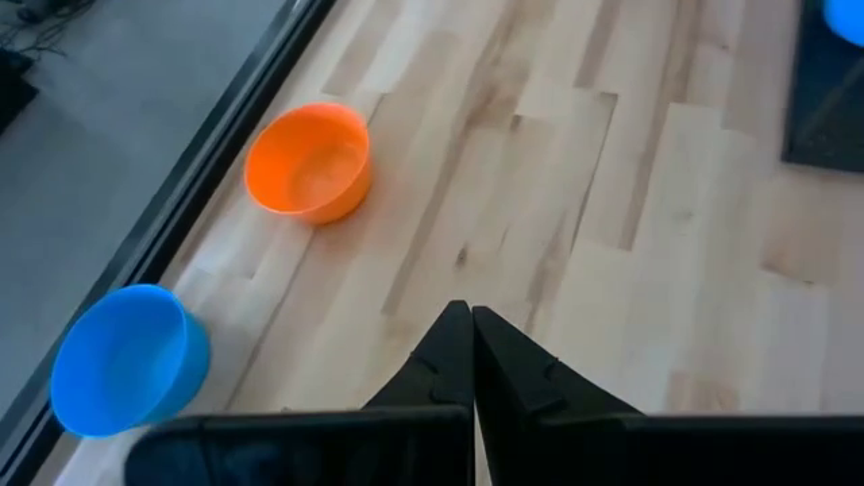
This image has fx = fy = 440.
Where should a text box go to avoid covering the blue bowl at x=132, y=357, left or right?
[1] right [2] left

[1]

Suppose the left side of the image were blacked out. Would the part of the blue bowl at x=132, y=357 be hidden?
[1] no [2] yes

[2]

